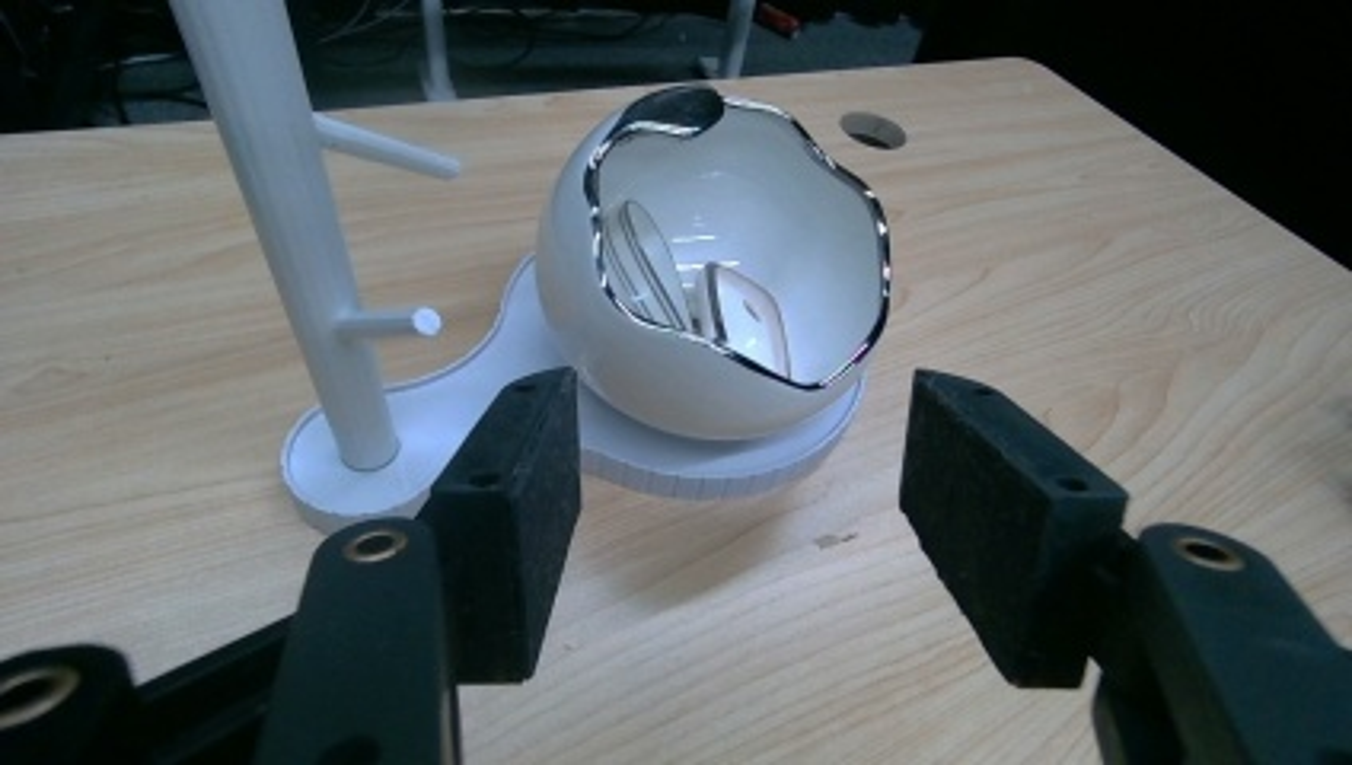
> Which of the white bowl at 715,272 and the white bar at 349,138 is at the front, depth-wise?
white bar
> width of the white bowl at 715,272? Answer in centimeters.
12
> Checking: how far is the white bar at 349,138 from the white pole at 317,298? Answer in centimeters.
4
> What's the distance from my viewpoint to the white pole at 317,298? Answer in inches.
7
